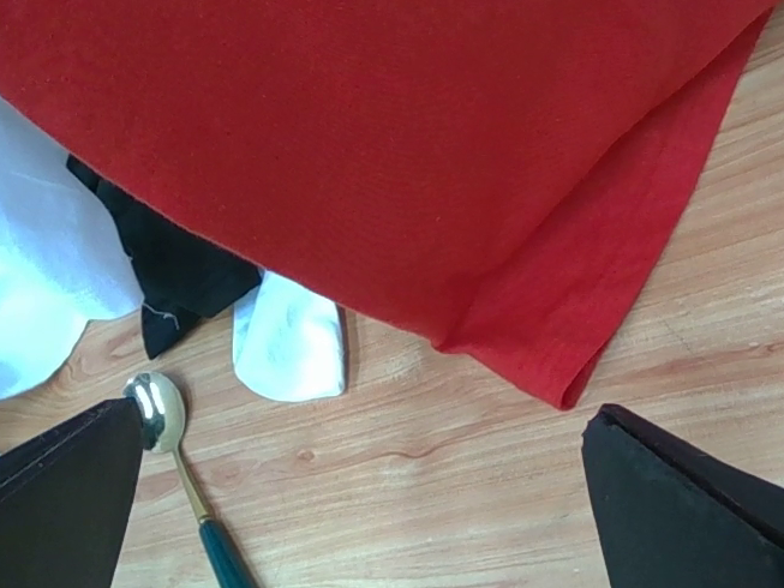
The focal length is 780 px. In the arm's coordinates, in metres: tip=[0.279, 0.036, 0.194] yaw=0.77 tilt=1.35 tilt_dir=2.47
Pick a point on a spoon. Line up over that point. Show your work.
Spoon: pixel (207, 523)
Spot straight below the gripper: (601, 554)
Offset right in the image: about -0.189 m
Offset up in the image: about 0.028 m
Image right, in the arm's axes = (cos(yaw), sin(yaw)) = (cos(0.77), sin(0.77)) = (0.718, 0.696)
Image up, in the arm's axes = (-sin(yaw), cos(yaw)) = (-0.696, 0.718)
Move = offset right * image right + offset up * image up = -0.189 * (0.718, 0.696) + 0.028 * (-0.696, 0.718) = (-0.155, -0.111) m
Target = tip + move = (0.279, 0.036) + (-0.155, -0.111) = (0.124, -0.075) m
Length of the move = sqrt((-0.155)^2 + (-0.111)^2) = 0.191 m
Lined up before moving (within 0.02 m)? 0.191 >= 0.02, so no
